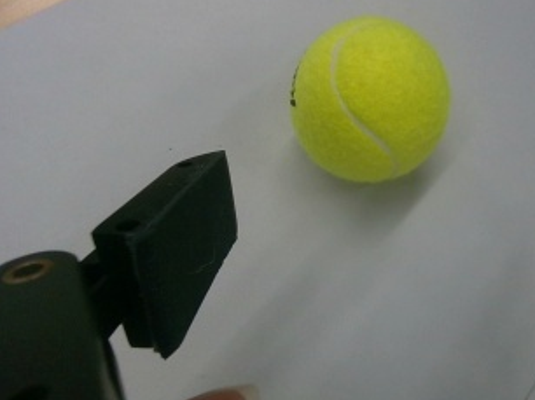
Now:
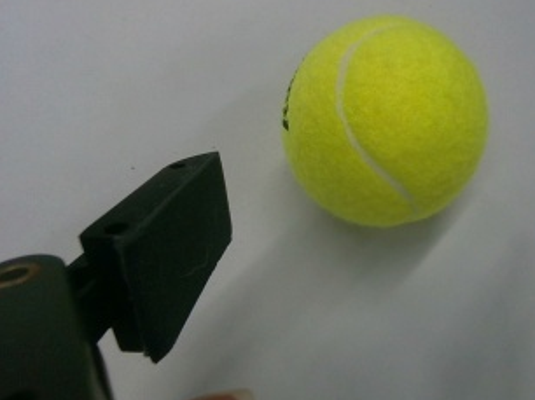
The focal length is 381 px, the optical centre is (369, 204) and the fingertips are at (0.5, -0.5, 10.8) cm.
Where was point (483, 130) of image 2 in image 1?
[445, 99]
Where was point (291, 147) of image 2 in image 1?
[298, 119]
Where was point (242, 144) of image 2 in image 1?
[256, 128]
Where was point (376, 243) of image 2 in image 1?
[369, 200]
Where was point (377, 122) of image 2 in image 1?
[362, 93]
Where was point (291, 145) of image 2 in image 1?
[298, 118]
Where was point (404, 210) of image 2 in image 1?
[387, 162]
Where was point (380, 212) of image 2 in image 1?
[368, 164]
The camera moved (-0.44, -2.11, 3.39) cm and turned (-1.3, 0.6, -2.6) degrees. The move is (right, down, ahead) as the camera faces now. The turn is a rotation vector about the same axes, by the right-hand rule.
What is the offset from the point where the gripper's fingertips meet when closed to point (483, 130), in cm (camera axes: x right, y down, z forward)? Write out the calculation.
Same point in image 1: (445, 99)
Lens distortion: small
Corrected for the turn = (445, 99) rotated by (1.3, -0.6, 2.6) degrees = (446, 93)
Parallax in x = 446 - 483 = -37 px
Pixels from centre = 446 - 369 = 77 px
Depth = (focal length * move right - pixels from centre * move ahead) / parallax = (381 * (-0.44) - 77 * 3.39) / (-37) = (-167.64 - 261.03) / (-37) = -428.67 / (-37) = 11.6 cm
Right of the camera = (x - centre x) * depth / focal length = (483 - 369) * 11.6 / 381 = 3.5 cm
Down from the camera = (y - centre y) * depth / focal length = (130 - 204) * 11.6 / 381 = -2.3 cm
From the fingertips = (right, down, depth) - fingertips = (3.5, -2.3, 11.6) - (0.5, -0.5, 10.8) = (3.0, -1.8, 0.8) cm
Between the fingers? maybe
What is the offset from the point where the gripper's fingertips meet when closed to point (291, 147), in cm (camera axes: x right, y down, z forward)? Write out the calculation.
Same point in image 1: (298, 119)
Lens distortion: small
Corrected for the turn = (298, 119) rotated by (1.3, -0.6, 2.6) degrees = (298, 106)
Parallax in y = 106 - 147 = -41 px
Pixels from centre = 106 - 204 = -98 px
Depth = (focal length * move down - pixels from centre * move ahead) / parallax = (381 * (-2.11) - (-98) * 3.39) / (-41) = (-803.91 - (-332.22)) / (-41) = -471.69 / (-41) = 11.5 cm
Right of the camera = (x - centre x) * depth / focal length = (291 - 369) * 11.5 / 381 = -2.4 cm
Down from the camera = (y - centre y) * depth / focal length = (147 - 204) * 11.5 / 381 = -1.7 cm
From the fingertips = (right, down, depth) - fingertips = (-2.4, -1.7, 11.5) - (0.5, -0.5, 10.8) = (-2.9, -1.2, 0.7) cm
Between the fingers? maybe
